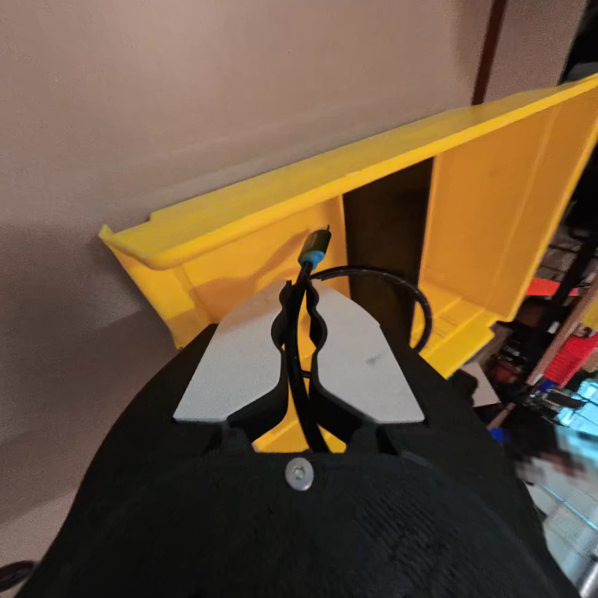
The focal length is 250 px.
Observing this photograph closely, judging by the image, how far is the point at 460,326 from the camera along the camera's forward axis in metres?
0.274

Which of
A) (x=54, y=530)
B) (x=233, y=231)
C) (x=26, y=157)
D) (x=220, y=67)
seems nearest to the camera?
(x=233, y=231)

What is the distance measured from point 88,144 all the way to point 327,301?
13.2 cm

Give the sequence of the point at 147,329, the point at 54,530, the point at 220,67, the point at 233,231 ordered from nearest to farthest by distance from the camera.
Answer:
the point at 233,231
the point at 220,67
the point at 147,329
the point at 54,530

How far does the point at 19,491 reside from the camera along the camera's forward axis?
0.173 m

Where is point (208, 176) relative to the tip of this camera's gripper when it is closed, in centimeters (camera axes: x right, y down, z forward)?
(-5.4, -6.5, 0.4)

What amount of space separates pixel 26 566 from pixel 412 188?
0.406 m

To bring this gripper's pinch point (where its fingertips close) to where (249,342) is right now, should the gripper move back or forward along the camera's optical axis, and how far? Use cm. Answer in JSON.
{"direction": "back", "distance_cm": 5.7}

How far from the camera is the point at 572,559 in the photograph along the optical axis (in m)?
4.101

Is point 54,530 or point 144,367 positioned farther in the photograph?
point 54,530

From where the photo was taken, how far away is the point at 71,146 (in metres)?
0.114

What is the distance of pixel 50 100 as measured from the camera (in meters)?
0.105

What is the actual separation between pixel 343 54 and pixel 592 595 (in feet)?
24.732

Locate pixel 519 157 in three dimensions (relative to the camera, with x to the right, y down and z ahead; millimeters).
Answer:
(178, -114, 203)

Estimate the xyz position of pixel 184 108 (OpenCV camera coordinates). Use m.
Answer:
(-0.059, -0.098, 0.129)

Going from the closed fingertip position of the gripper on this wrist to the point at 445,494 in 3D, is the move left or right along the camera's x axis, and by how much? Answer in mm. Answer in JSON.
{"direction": "right", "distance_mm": 27}

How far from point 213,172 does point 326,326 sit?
11.9 centimetres

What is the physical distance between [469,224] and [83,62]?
1.004 feet

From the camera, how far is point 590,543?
13.462 feet

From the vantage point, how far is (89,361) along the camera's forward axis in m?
0.159

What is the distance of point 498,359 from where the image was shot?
4.523 metres

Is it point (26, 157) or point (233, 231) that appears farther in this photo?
point (26, 157)

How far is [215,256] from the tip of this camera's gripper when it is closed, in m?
0.065

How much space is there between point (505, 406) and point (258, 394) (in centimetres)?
336.3

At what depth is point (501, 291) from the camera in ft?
0.866

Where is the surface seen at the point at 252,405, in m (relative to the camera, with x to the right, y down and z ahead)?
(-0.012, 0.028, 0.067)

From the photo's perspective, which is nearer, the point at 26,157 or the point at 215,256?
the point at 26,157
